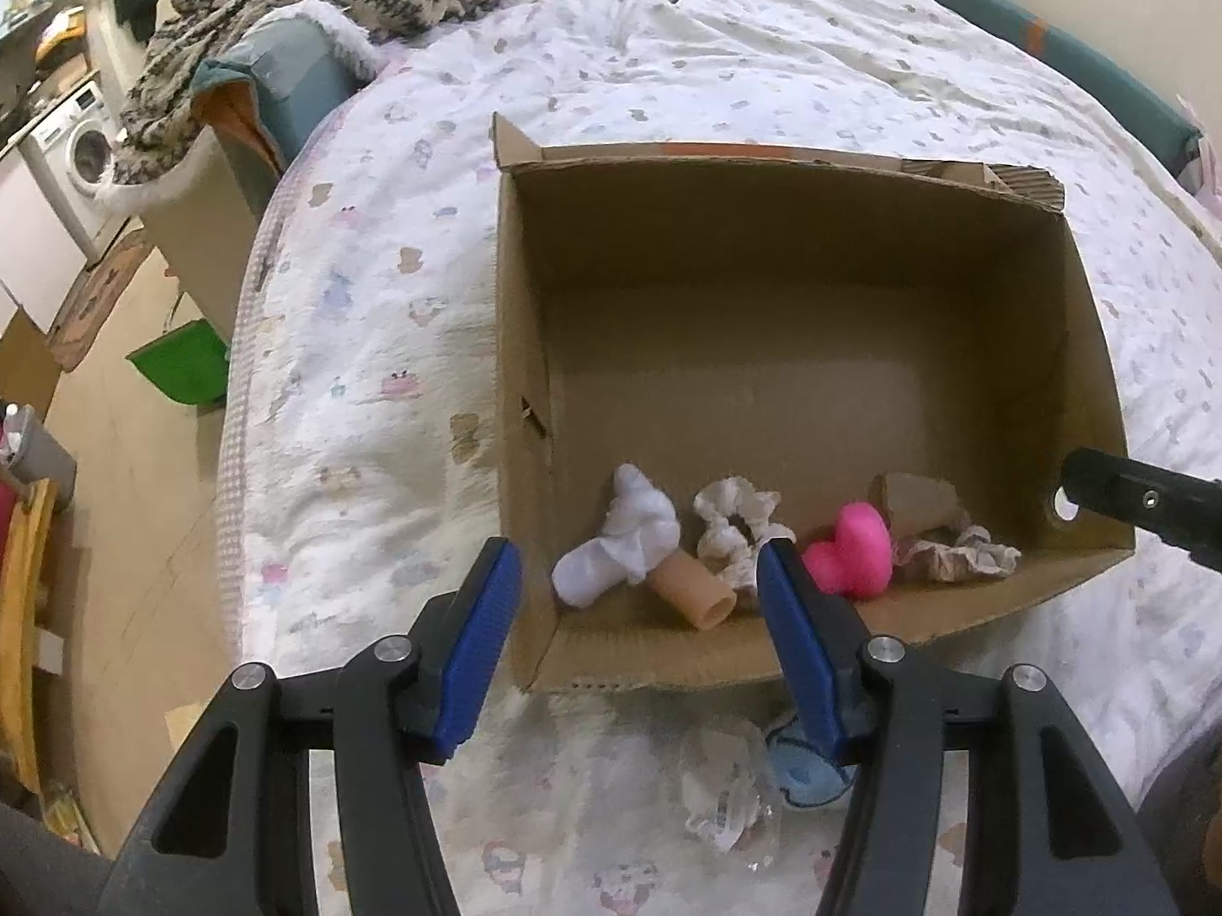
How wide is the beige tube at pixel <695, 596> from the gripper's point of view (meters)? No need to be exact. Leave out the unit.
0.02
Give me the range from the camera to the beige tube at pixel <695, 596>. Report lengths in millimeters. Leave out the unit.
209
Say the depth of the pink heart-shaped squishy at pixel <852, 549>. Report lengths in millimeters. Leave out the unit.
215
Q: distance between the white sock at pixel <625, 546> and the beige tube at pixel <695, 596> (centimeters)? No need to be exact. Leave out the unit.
4
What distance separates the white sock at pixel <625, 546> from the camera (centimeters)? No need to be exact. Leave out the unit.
22
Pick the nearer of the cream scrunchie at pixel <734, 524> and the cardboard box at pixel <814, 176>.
cardboard box
